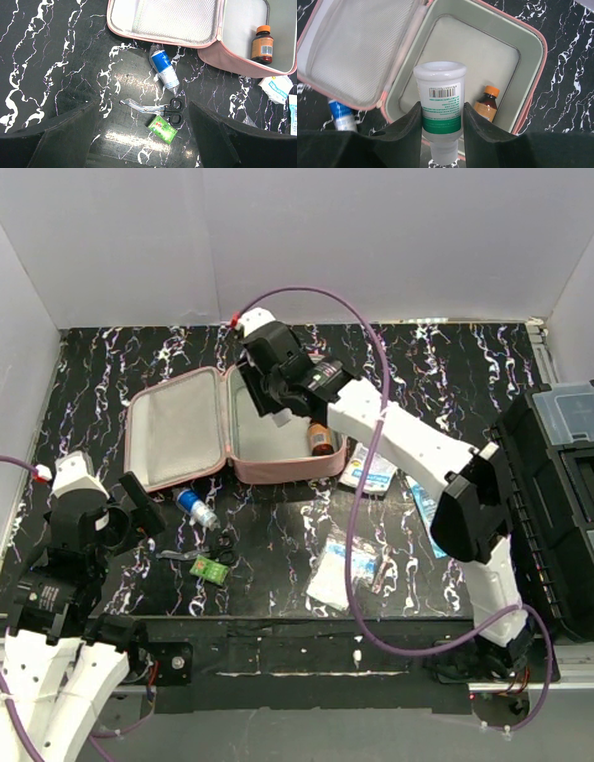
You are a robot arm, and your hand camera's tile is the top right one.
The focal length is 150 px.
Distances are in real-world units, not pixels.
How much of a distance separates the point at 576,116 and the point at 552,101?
7.1 centimetres

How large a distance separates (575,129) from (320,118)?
1.886 ft

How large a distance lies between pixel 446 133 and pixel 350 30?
0.902 feet

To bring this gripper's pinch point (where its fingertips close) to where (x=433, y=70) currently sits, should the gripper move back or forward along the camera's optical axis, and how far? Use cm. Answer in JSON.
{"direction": "back", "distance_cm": 3.7}

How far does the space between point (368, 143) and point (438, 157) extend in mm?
114

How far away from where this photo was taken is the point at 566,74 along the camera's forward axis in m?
0.360

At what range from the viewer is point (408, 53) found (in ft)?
0.827

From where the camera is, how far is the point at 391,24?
258 mm

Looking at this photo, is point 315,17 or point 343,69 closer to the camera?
point 343,69

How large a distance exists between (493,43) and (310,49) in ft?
1.197

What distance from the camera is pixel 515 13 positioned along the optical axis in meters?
0.351

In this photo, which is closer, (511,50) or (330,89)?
(330,89)

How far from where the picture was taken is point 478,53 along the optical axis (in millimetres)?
333

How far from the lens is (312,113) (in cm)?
31.3

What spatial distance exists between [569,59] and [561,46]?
3.7cm

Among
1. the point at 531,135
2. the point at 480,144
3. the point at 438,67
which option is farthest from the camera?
the point at 438,67

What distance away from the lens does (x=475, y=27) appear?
1.081 ft

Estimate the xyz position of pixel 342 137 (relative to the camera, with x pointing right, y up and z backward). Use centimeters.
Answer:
(-2.3, -1.2, -3.3)

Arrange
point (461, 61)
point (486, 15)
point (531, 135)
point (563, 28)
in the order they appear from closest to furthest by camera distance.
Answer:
point (531, 135), point (486, 15), point (461, 61), point (563, 28)

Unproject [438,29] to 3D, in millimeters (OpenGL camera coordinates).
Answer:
(-17, 121, -327)

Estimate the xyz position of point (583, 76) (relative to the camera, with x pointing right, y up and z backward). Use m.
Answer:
(0.333, 0.021, -0.363)

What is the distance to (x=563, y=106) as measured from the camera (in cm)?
35.8

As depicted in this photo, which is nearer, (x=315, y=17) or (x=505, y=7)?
(x=315, y=17)

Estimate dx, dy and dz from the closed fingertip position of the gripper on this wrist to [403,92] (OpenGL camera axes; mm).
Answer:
(-81, 3, -171)

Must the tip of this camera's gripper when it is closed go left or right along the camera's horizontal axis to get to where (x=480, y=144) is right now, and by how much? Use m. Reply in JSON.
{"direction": "right", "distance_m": 0.023}

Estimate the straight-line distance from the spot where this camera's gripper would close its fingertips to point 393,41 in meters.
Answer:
0.158

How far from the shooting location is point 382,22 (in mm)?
265
